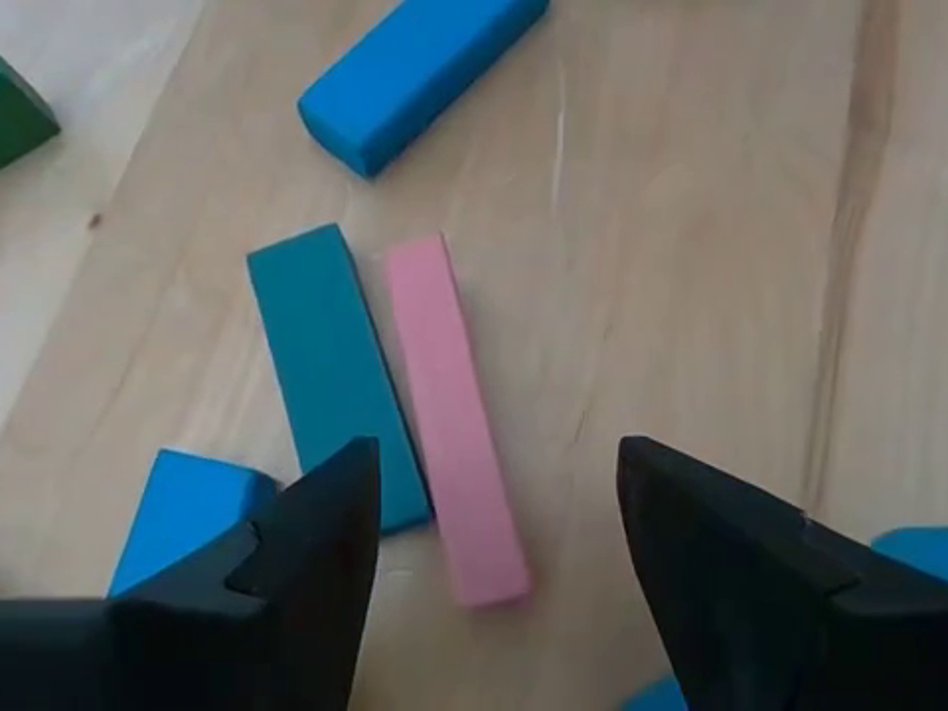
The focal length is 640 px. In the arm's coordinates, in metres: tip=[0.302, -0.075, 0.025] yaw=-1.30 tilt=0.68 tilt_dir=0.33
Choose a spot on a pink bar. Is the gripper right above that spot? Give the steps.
Pink bar: pixel (453, 419)
Where the gripper would land: (489, 484)
Offset right in the image: about -0.007 m
Offset up in the image: about 0.012 m
Image right, in the arm's axes = (cos(yaw), sin(yaw)) = (cos(-1.30), sin(-1.30)) = (0.267, -0.964)
Image up, in the arm's axes = (-sin(yaw), cos(yaw)) = (0.964, 0.267)
Move = offset right * image right + offset up * image up = -0.007 * (0.267, -0.964) + 0.012 * (0.964, 0.267) = (0.010, 0.010) m
New position = tip + move = (0.302, -0.075) + (0.010, 0.010) = (0.312, -0.065) m
Length of the move = sqrt(0.010^2 + 0.010^2) = 0.014 m
Lined up (within 0.02 m)? 0.014 < 0.02, so yes
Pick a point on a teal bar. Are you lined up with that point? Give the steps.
Teal bar: pixel (334, 376)
Where the gripper would land: (489, 484)
Offset right in the image: about -0.033 m
Offset up in the image: about 0.026 m
Image right, in the arm's axes = (cos(yaw), sin(yaw)) = (cos(-1.30), sin(-1.30)) = (0.267, -0.964)
Image up, in the arm's axes = (-sin(yaw), cos(yaw)) = (0.964, 0.267)
Move = offset right * image right + offset up * image up = -0.033 * (0.267, -0.964) + 0.026 * (0.964, 0.267) = (0.016, 0.039) m
New position = tip + move = (0.302, -0.075) + (0.016, 0.039) = (0.318, -0.036) m
Length of the move = sqrt(0.016^2 + 0.039^2) = 0.042 m
Lined up (within 0.02 m)? 0.042 >= 0.02, so no
